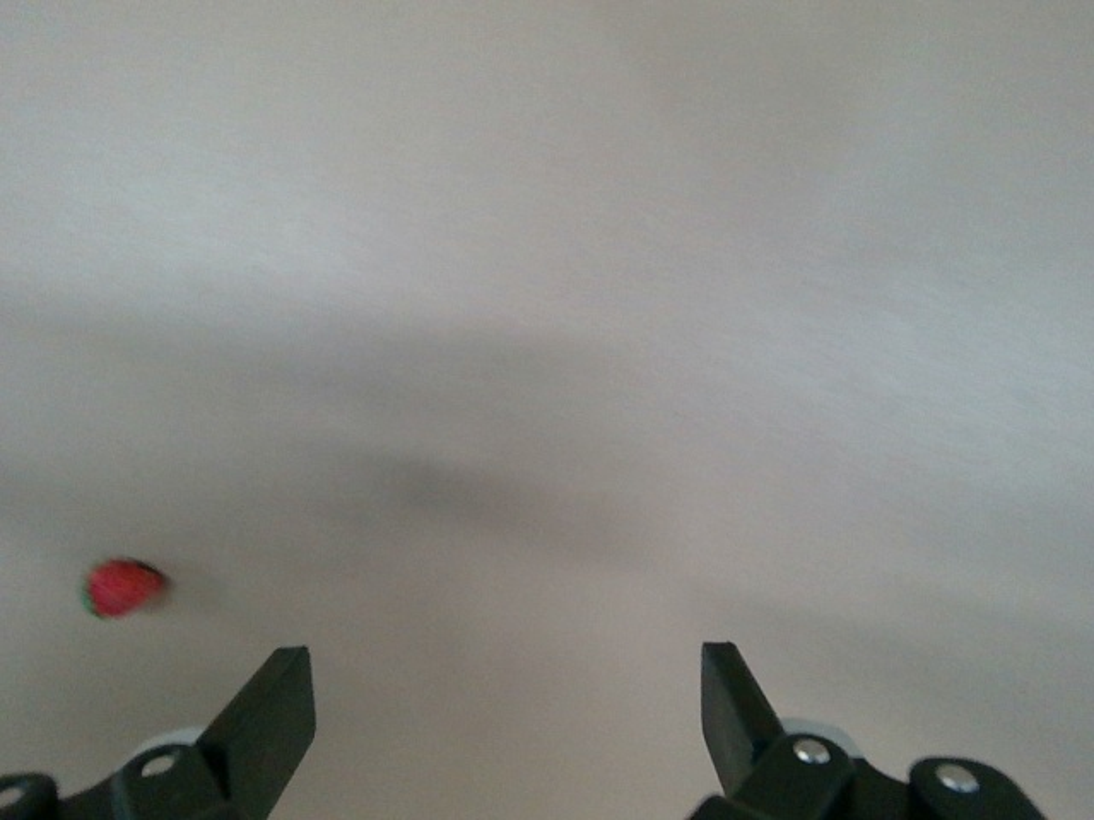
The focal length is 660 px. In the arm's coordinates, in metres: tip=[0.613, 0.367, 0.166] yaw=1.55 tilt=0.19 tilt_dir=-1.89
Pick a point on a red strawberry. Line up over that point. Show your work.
Red strawberry: pixel (120, 585)
Where the gripper would land: (584, 515)
Error right in the image ≈ -0.244 m
Error up in the image ≈ -0.040 m
Image right, in the arm's axes = (cos(yaw), sin(yaw)) = (cos(1.55), sin(1.55)) = (0.021, 1.000)
Image up, in the arm's axes = (-sin(yaw), cos(yaw)) = (-1.000, 0.021)
Move = error right * image right + error up * image up = -0.244 * (0.021, 1.000) + (-0.040) * (-1.000, 0.021) = (0.035, -0.245) m
New position = tip + move = (0.613, 0.367) + (0.035, -0.245) = (0.648, 0.122) m
Distance to move = sqrt(0.035^2 + (-0.245)^2) = 0.247 m
Lined up before the move (within 0.02 m)? 0.247 >= 0.02, so no
